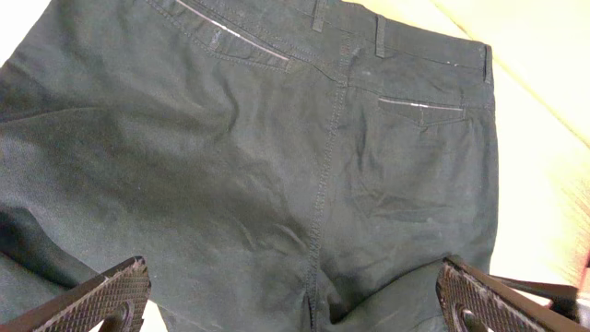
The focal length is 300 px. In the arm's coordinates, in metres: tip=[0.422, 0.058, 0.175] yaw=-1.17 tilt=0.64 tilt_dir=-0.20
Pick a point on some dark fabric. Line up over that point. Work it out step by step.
Dark fabric: pixel (261, 156)
Going straight down, the gripper lands at: (214, 215)
Gap right in the image ≈ 0.042 m
Gap up in the image ≈ 0.054 m
Image right, in the arm's axes = (cos(yaw), sin(yaw)) = (cos(-1.17), sin(-1.17)) = (0.390, -0.921)
Image up, in the arm's axes = (-sin(yaw), cos(yaw)) = (0.921, 0.390)
Move = gap right · image right + gap up · image up = 0.042 · (0.390, -0.921) + 0.054 · (0.921, 0.390) = (0.066, -0.018) m
Goal = tip + move = (0.422, 0.058) + (0.066, -0.018) = (0.488, 0.040) m
Distance to move = √(0.066² + (-0.018)²) = 0.068 m
Lined up already (within 0.02 m)? 0.068 ≥ 0.02, so no
